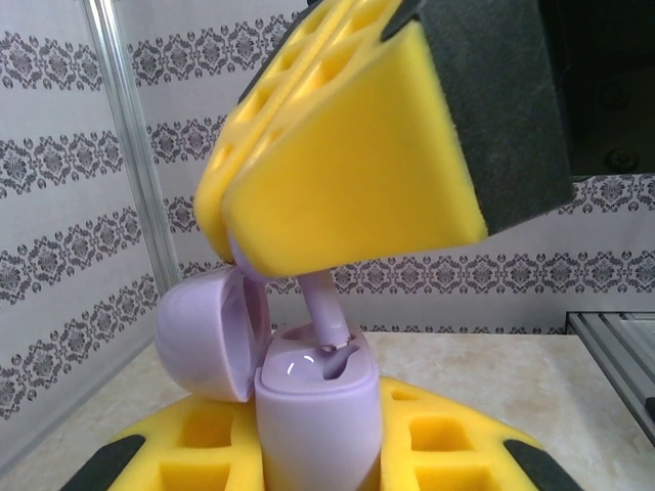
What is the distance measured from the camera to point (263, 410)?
5.9cm

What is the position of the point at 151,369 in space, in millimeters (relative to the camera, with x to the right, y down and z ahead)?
(-271, 194, 644)

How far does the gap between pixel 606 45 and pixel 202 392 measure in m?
0.103

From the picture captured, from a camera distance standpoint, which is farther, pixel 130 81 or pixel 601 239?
pixel 130 81

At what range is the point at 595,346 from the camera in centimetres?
56.7

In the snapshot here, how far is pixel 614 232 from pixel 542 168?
667 mm

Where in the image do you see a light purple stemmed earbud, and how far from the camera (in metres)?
(325,307), 0.073 metres

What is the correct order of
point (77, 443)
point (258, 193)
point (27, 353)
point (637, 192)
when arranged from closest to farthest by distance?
point (258, 193) → point (77, 443) → point (27, 353) → point (637, 192)

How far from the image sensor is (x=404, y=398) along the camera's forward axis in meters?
0.075

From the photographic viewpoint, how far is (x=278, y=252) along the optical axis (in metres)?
0.064

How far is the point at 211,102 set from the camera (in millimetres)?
681

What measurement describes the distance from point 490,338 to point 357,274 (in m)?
0.241

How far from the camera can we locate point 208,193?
0.073m

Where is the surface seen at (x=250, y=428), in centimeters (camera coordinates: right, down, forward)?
(-1.1, 2.9, 6.5)

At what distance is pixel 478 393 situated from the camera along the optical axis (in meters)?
0.507

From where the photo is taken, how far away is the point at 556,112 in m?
0.072

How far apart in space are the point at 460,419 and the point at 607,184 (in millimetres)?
662
